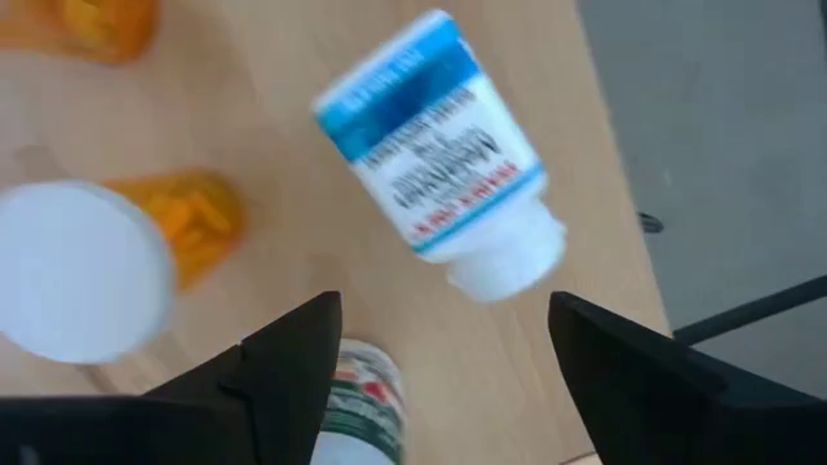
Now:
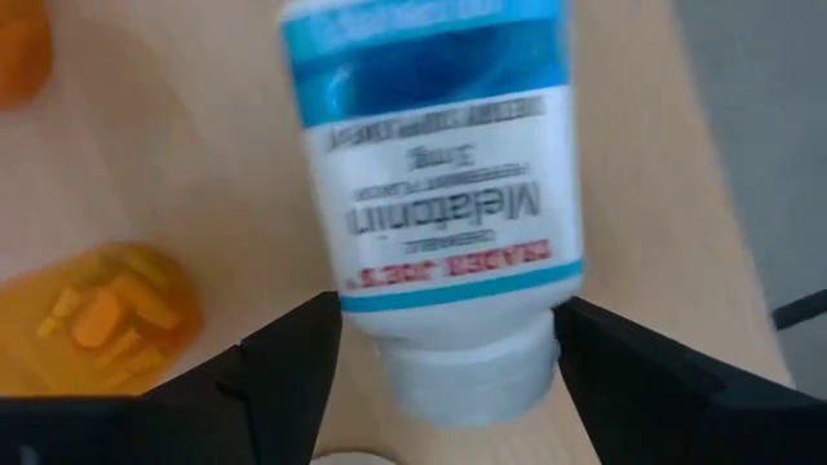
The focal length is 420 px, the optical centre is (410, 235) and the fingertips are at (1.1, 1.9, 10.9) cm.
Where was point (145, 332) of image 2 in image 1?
[208, 234]
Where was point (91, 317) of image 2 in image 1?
[169, 216]
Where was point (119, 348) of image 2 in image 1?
[186, 242]
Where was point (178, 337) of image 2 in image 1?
[230, 241]
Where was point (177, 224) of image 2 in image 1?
[236, 158]
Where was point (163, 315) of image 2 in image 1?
[220, 222]
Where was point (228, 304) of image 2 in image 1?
[270, 220]
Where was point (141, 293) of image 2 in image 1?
[208, 205]
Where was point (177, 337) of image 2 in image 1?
[229, 241]
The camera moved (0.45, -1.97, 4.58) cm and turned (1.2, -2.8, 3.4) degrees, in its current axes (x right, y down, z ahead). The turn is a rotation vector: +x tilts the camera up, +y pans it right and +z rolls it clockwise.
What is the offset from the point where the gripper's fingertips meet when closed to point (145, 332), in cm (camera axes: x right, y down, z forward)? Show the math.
Match in image 1: (208, 234)
Lens distortion: small
Corrected for the turn = (208, 234) rotated by (-1.2, 2.8, -3.4) degrees = (233, 254)
Disparity in x = 233 − 145 = 88 px
Pixels from centre = 233 − 410 = -177 px
Depth = (focal length × move right − pixels from centre × move ahead) / disparity = (420 × 0.45 − (-177) × 4.58) / 88 = (189 − (-810.66)) / 88 = 999.66 / 88 = 11.4 cm
Right of the camera = (x − centre x) × depth / focal length = (145 − 410) × 11.4 / 420 = -7.2 cm
Down from the camera = (y − centre y) × depth / focal length = (332 − 235) × 11.4 / 420 = 2.6 cm
From the fingertips = (right, down, depth) − fingertips = (-7.2, 2.6, 11.4) − (1.1, 1.9, 10.9) = (-8.3, 0.7, 0.5) cm
Is that point where the fingertips would close? no
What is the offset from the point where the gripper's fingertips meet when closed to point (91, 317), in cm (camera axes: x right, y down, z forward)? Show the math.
Match in image 1: (169, 216)
Lens distortion: small
Corrected for the turn = (169, 216) rotated by (-1.2, 2.8, -3.4) degrees = (195, 239)
Disparity in x = 195 − 91 = 104 px
Pixels from centre = 195 − 410 = -215 px
Depth = (focal length × move right − pixels from centre × move ahead) / disparity = (420 × 0.45 − (-215) × 4.58) / 104 = (189 − (-984.7)) / 104 = 1173.7 / 104 = 11.3 cm
Right of the camera = (x − centre x) × depth / focal length = (91 − 410) × 11.3 / 420 = -8.6 cm
Down from the camera = (y − centre y) × depth / focal length = (317 − 235) × 11.3 / 420 = 2.2 cm
From the fingertips = (right, down, depth) − fingertips = (-8.6, 2.2, 11.3) − (1.1, 1.9, 10.9) = (-9.7, 0.3, 0.4) cm
Is that point where the fingertips would close? no
